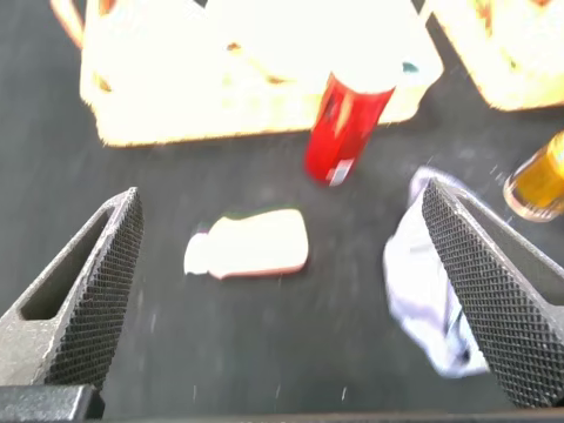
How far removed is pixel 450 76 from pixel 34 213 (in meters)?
0.552

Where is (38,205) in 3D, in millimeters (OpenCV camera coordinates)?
(-257, -7, 378)

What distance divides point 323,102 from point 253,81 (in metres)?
0.148

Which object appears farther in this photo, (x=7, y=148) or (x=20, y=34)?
(x=20, y=34)

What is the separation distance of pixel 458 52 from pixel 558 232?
11.37 inches

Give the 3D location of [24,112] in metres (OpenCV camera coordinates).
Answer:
(-0.310, -0.120, 0.430)

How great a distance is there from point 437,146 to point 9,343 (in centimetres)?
49.1

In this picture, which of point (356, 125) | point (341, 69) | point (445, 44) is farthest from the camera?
point (445, 44)

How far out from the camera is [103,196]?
1.288 ft

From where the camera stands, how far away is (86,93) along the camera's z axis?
36.0 cm

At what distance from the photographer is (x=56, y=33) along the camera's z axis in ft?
1.632

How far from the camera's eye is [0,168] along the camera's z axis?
0.392m

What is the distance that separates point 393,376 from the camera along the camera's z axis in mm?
350

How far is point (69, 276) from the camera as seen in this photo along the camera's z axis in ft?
0.274

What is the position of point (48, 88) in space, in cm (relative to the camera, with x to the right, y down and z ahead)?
(-29.2, -15.4, 45.0)

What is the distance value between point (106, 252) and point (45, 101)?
45.4 cm

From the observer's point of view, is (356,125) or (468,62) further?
(468,62)

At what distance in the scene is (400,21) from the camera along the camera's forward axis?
0.471 m

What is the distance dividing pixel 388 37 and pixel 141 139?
0.315m

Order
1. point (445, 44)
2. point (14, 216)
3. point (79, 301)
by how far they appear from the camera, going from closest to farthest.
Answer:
point (79, 301)
point (14, 216)
point (445, 44)

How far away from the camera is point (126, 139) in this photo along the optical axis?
42.1 cm

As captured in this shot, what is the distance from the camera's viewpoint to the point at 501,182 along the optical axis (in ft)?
1.530

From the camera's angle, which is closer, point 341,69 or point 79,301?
point 79,301
